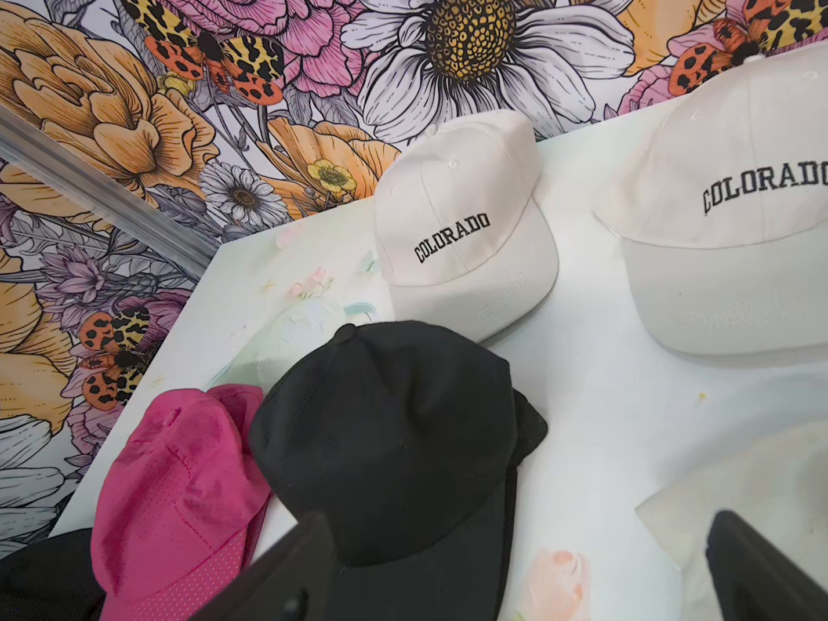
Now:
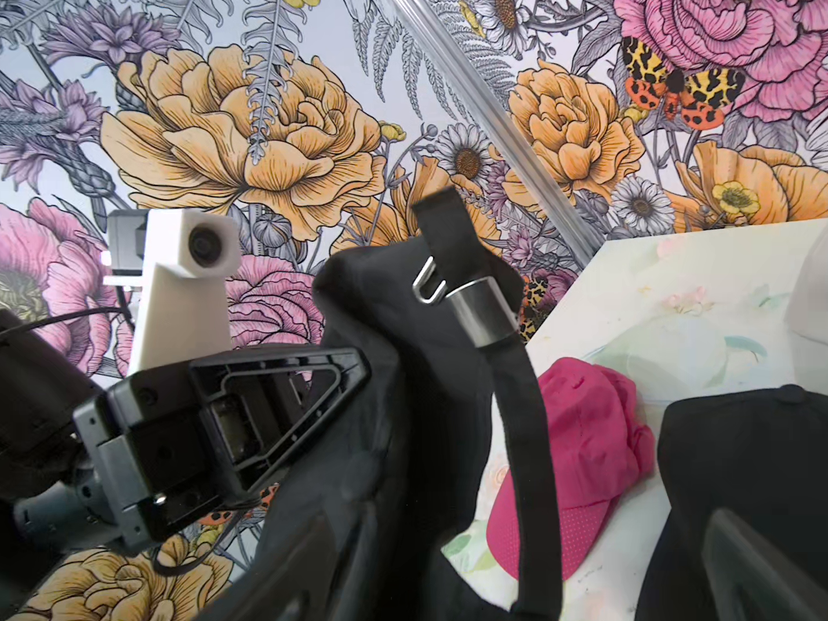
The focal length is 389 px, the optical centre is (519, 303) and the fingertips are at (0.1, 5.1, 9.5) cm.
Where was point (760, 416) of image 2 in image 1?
[323, 363]
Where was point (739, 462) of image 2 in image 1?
[304, 415]
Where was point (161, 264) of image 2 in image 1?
out of view
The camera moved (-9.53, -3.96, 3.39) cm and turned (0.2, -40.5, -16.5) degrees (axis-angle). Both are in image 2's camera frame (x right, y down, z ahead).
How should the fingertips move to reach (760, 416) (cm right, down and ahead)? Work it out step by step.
Same point in image 1: (323, 363)
Lens distortion: small
With the camera's turn undone = (323, 363) rotated by (-0.2, 40.5, 16.5) degrees = (602, 345)
Parallax in x = 602 − 760 = -158 px
Pixels from centre = 602 − 519 = 83 px
Depth = (focal length × move right − pixels from centre × move ahead) ÷ parallax = (389 × (-9.53) − 83 × 3.39) ÷ (-158) = (-3707.17 − 281.37) ÷ (-158) = -3988.54 ÷ (-158) = 25.2 cm
Right of the camera ≈ 15.6 cm
Down from the camera ≈ 6.8 cm
From the fingertips = (right, down, depth) − fingertips = (15.6, 6.8, 25.2) − (0.1, 5.1, 9.5) = (15.5, 1.7, 15.7) cm
Between the fingers? no
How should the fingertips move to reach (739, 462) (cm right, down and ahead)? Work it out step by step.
Same point in image 1: (304, 415)
Lens distortion: small
With the camera's turn undone = (304, 415) rotated by (-0.2, 40.5, 16.5) degrees = (575, 382)
Parallax in x = 575 − 739 = -164 px
Pixels from centre = 575 − 519 = 56 px
Depth = (focal length × move right − pixels from centre × move ahead) ÷ parallax = (389 × (-9.53) − 56 × 3.39) ÷ (-164) = (-3707.17 − 189.84) ÷ (-164) = -3897.01 ÷ (-164) = 23.8 cm
Right of the camera ≈ 13.5 cm
Down from the camera ≈ 9.1 cm
From the fingertips = (right, down, depth) − fingertips = (13.5, 9.1, 23.8) − (0.1, 5.1, 9.5) = (13.4, 4.0, 14.3) cm
Between the fingers? no
